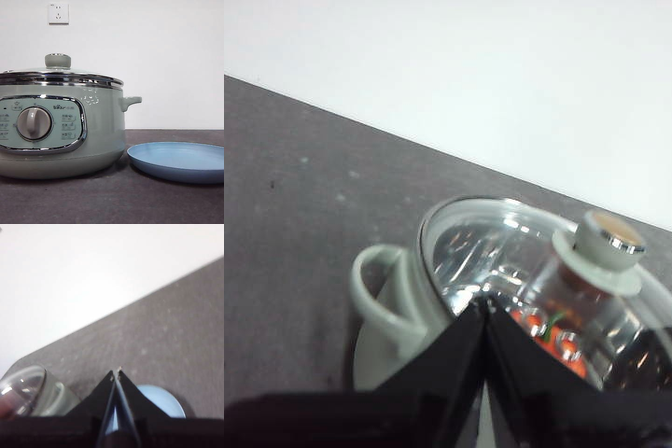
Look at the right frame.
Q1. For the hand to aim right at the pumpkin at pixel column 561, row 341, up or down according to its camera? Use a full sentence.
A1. The gripper, to aim squarely at the pumpkin at pixel column 561, row 341, must move in the image down.

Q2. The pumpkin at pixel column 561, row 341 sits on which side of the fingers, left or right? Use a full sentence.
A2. For alignment with the pumpkin at pixel column 561, row 341, the direction of travel is right.

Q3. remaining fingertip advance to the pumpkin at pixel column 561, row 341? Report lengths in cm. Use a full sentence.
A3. Looking down the gripper's axis, the fingertips are behind the pumpkin at pixel column 561, row 341 by 17.8 centimeters.

